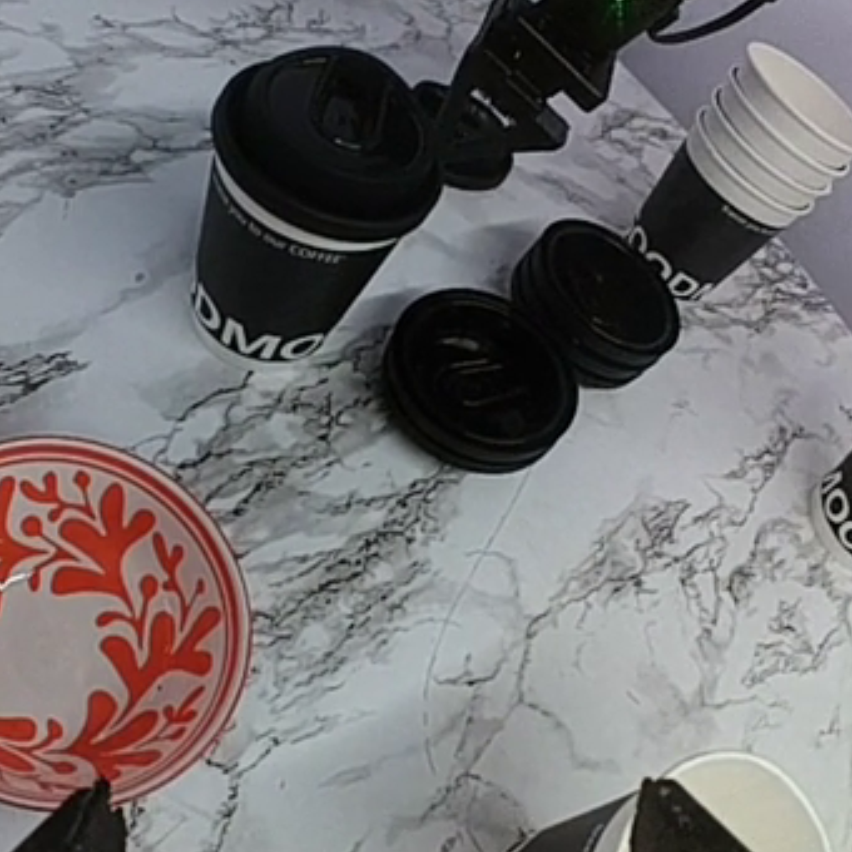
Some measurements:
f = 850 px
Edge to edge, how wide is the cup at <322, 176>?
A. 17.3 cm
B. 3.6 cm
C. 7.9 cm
C

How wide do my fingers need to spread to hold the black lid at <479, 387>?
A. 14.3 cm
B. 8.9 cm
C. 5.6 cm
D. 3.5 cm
B

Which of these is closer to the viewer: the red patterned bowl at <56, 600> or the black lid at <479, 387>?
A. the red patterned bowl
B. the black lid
A

